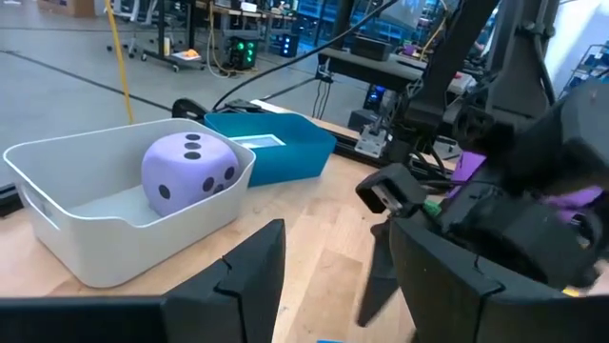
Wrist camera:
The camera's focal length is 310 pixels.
sideways + vertical offset from gripper axis to the grey bin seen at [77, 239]
Answer: Left: 0.179 m / down: 0.066 m.
Should the end effector go left or right so it's aligned with the purple die?
Answer: Left.
How far to go forward till I'm level with the purple die?
Answer: 0.195 m.
Measured only along the gripper's pointing direction, how far away from the fingertips is the grey bin?
Answer: 0.097 m.
